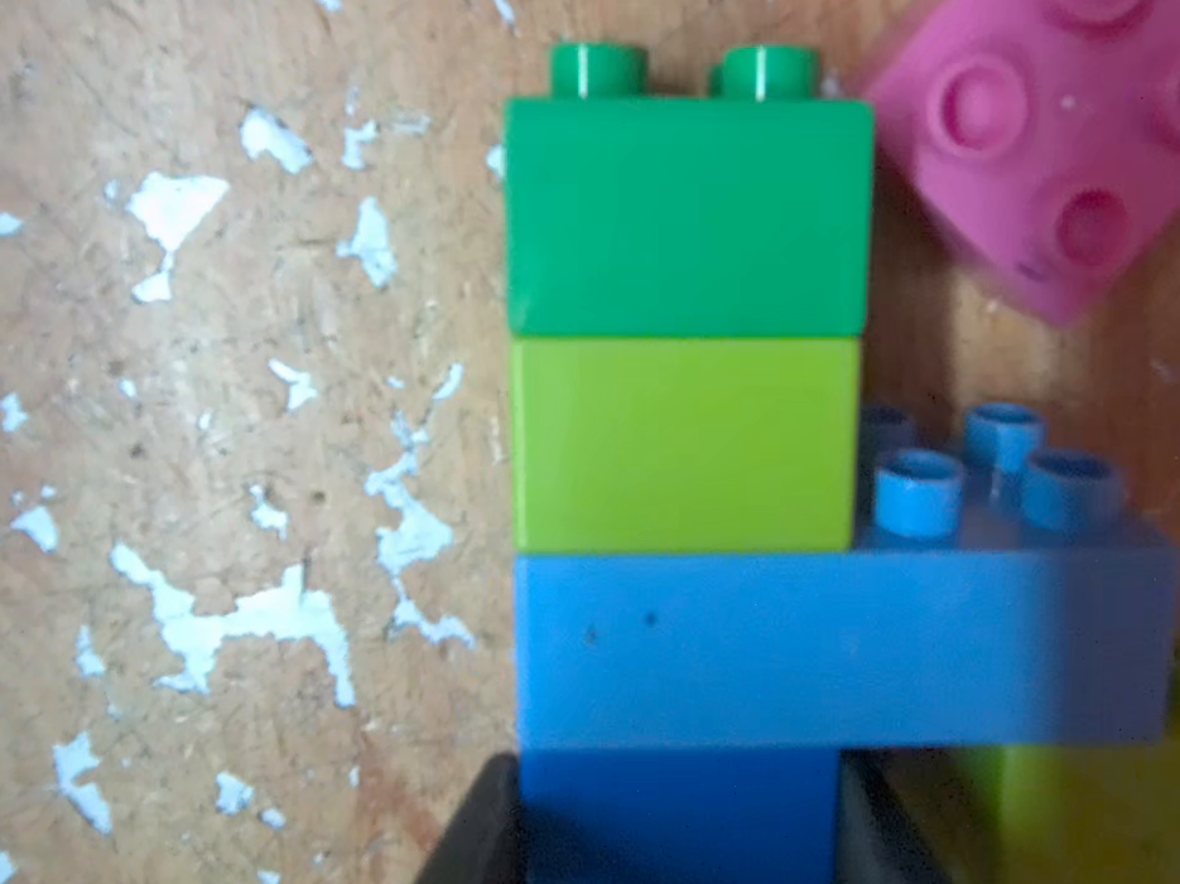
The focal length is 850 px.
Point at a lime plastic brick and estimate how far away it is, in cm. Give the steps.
Position in the image: (678, 443)
Opposite edges: (513, 446), (853, 447)
Apparent size = √((853 - 513)² + (447 - 446)²) = 340 px
Physical size ≈ 3.1 cm
Distance = focal length × physical size / apparent size = 850 × 3.1 / 340 = 7.8 cm
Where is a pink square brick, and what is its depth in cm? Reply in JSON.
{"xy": [1065, 91], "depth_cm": 8.6}
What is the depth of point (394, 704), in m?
0.115
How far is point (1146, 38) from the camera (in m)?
0.085
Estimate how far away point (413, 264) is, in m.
0.105
